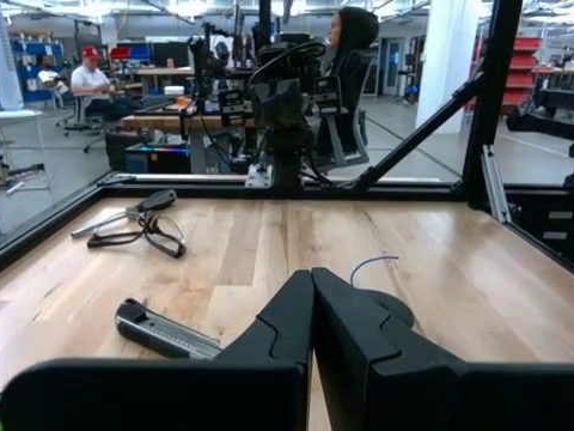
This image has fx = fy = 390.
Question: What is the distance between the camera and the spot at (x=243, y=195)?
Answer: Close to 75.3 centimeters.

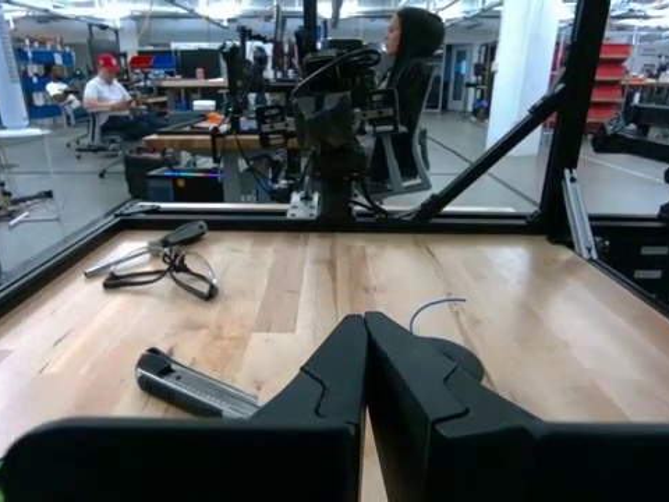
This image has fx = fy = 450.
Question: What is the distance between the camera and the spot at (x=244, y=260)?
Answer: Close to 63.0 centimeters.

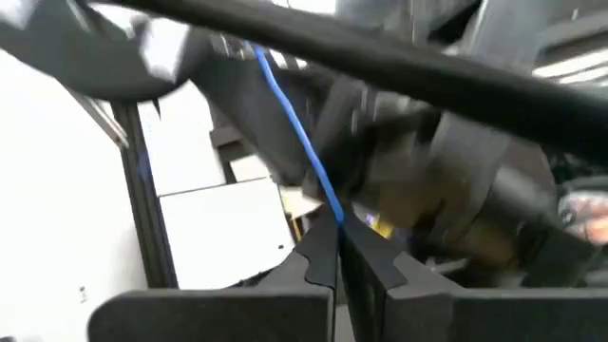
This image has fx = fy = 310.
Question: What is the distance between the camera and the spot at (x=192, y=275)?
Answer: Close to 252.4 centimeters.

